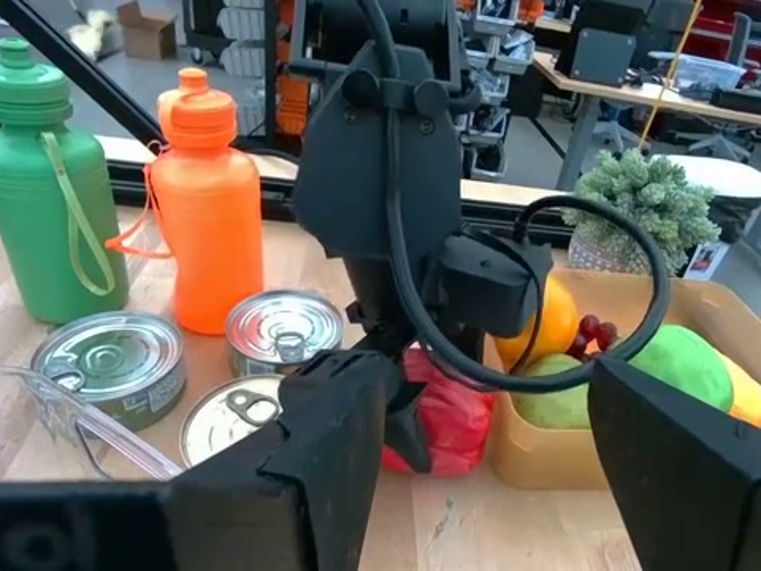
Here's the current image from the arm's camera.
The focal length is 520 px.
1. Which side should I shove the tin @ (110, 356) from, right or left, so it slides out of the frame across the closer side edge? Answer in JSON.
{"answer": "right"}
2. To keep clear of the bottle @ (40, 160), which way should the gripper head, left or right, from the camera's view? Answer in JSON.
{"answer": "right"}
